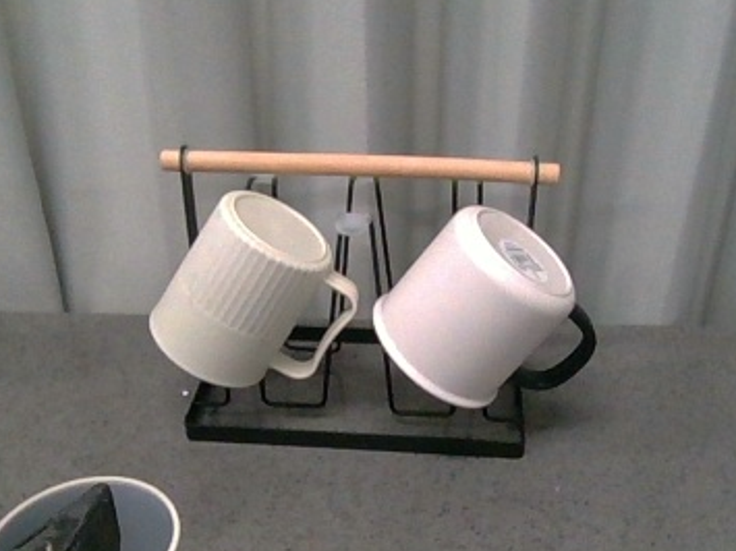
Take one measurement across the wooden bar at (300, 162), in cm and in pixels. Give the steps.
Actual size ≈ 24.6 cm
Edge pixels: (160, 158), (558, 172)
Apparent size = √((558 − 160)² + (172 − 158)²) = 398 px
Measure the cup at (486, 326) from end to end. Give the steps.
Actual size ≈ 11.2 cm
Edge pixels: (429, 392), (552, 252)
Apparent size = √((552 − 429)² + (392 − 252)²) = 186 px
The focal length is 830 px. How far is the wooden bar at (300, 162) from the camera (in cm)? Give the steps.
Depth = focal length × actual size / apparent size = 830 × 24.6 / 398 = 51.3 cm
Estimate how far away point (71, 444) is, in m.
0.548
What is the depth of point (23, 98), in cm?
62.3
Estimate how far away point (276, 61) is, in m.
0.615
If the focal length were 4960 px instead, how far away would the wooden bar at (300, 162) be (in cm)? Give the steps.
Depth = focal length × actual size / apparent size = 4960 × 24.6 / 398 = 306.6 cm
